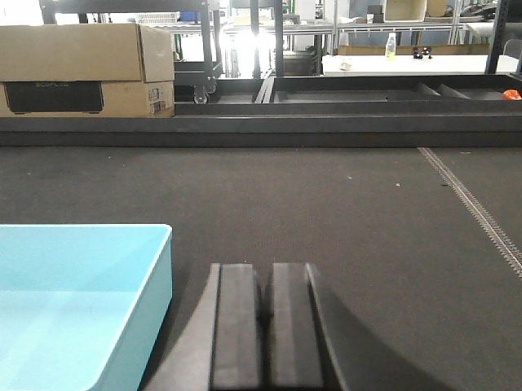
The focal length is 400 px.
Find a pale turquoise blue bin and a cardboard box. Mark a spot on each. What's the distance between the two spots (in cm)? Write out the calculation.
Pale turquoise blue bin: at (86, 289), depth ≈ 53.3 cm
Cardboard box: at (71, 69), depth ≈ 96.6 cm
Gap in the image plane ≈ 46.5 cm
Depth gap = 96.6 - 53.3 = 43.3 cm
Total distance = sqrt(gap in the image plane^2 + depth gap^2) = sqrt(46.5^2 + 43.3^2) = 63.5 cm
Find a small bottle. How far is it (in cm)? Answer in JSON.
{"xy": [388, 54], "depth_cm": 221.1}
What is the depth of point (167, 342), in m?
0.453
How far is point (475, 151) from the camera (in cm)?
91.2
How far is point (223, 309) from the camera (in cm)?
9.0
